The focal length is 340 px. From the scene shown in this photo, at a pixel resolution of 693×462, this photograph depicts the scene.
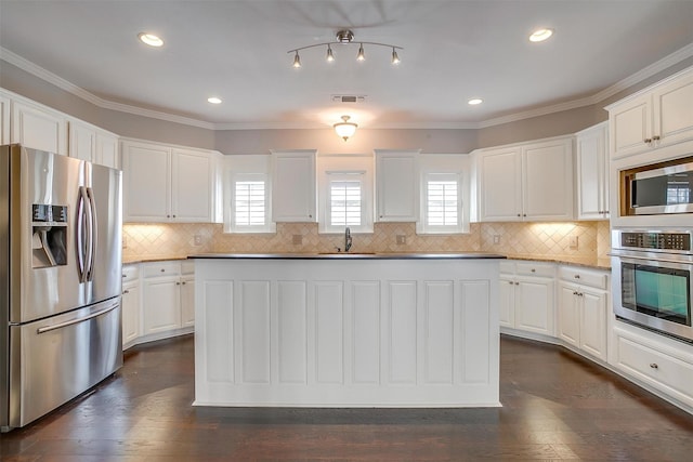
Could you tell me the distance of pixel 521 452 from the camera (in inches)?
77.4

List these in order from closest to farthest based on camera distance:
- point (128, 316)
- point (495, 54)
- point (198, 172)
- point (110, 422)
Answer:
point (110, 422) < point (495, 54) < point (128, 316) < point (198, 172)

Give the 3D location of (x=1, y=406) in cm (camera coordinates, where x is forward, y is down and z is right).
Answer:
(218, 111, -219)

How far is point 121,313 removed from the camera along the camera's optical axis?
10.4 ft

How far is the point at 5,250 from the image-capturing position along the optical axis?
2199 millimetres

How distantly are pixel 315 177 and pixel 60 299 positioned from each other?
2885mm

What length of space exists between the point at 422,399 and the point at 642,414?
1493mm

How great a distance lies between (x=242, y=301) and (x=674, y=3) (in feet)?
11.5

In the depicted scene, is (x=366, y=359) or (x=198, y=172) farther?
(x=198, y=172)

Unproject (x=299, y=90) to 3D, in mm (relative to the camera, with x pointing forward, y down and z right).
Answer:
(3580, -1469, -492)

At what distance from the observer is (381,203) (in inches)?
177

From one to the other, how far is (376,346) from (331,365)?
0.34 m

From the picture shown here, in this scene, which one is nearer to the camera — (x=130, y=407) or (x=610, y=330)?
(x=130, y=407)

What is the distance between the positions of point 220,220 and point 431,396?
3.46 metres

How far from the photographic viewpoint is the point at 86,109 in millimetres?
3693

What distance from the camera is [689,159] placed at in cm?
233

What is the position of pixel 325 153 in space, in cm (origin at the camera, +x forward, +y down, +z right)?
(477, -109, -29)

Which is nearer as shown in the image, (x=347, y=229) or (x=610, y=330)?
(x=610, y=330)

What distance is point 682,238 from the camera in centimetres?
232

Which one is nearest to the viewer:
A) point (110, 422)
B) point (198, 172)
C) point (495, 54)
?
point (110, 422)

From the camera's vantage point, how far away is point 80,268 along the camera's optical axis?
2617mm

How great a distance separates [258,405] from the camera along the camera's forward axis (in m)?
2.46

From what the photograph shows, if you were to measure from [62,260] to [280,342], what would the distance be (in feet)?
5.59
